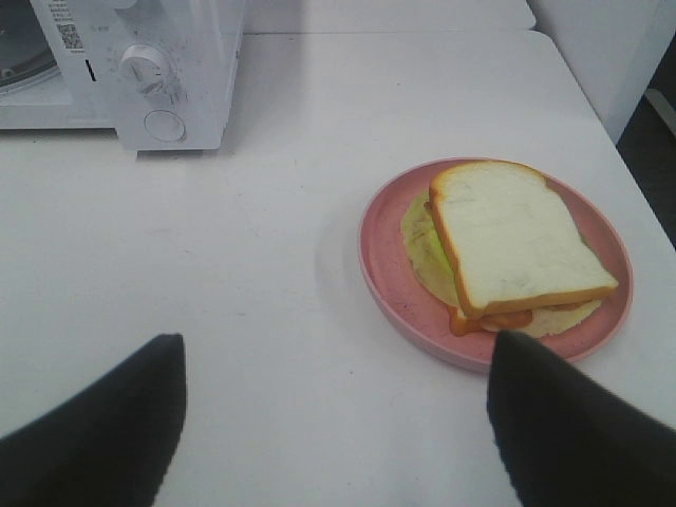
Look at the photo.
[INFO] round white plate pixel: not in this picture
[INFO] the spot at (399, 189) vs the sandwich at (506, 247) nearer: the sandwich at (506, 247)
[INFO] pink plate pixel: (385, 263)
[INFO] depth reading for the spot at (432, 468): 338 mm
